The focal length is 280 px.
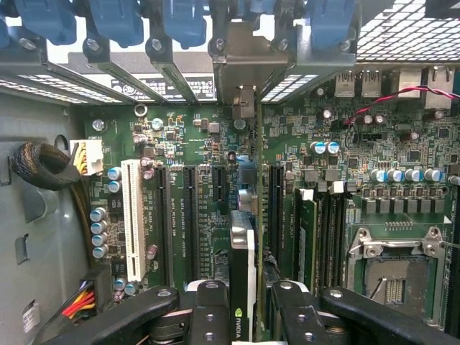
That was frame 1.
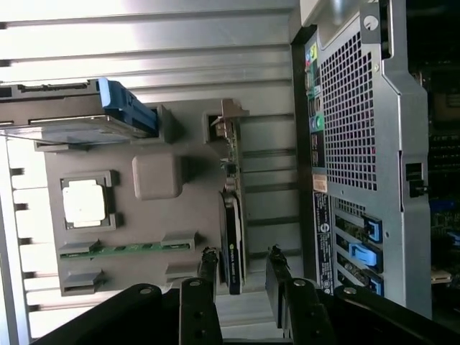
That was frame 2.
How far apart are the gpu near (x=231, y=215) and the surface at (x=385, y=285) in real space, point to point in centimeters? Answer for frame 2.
12.4 cm
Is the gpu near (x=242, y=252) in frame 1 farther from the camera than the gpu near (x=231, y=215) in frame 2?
No
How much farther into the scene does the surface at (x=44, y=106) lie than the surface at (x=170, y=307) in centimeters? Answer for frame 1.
7.3 cm
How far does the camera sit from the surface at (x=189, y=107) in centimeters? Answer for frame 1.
20.0 cm
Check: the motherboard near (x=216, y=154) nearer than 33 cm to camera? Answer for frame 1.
Yes
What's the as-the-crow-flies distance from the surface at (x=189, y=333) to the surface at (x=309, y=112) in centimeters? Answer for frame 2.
27.1 cm
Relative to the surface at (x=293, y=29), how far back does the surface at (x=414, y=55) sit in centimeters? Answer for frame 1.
6.2 cm
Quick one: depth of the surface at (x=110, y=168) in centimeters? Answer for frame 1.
20.3 cm
